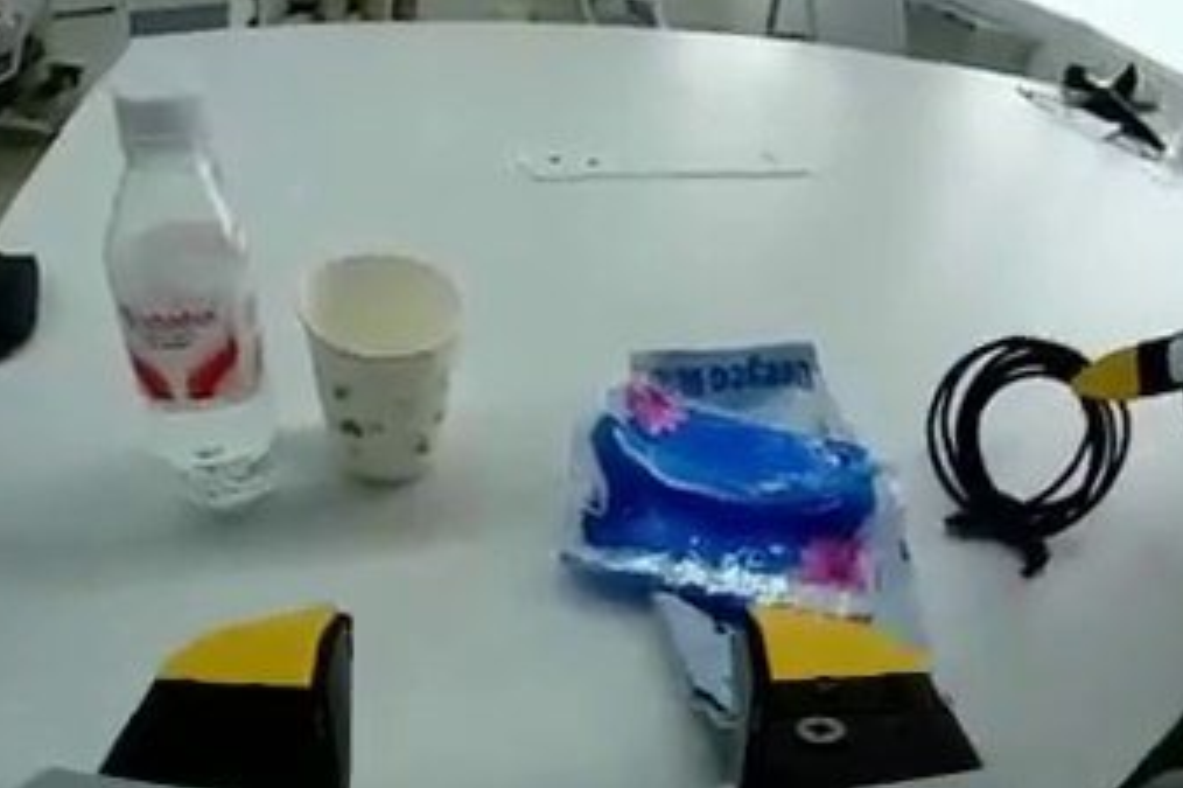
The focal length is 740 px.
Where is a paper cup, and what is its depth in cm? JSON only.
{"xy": [383, 362], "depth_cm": 26.5}
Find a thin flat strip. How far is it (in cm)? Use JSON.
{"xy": [663, 162], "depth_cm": 66.9}
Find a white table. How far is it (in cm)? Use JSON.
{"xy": [558, 211], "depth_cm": 56.1}
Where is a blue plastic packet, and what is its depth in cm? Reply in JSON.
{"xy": [726, 481], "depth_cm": 30.6}
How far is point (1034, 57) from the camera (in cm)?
234.4
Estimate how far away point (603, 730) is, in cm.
22.5
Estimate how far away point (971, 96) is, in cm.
118.8
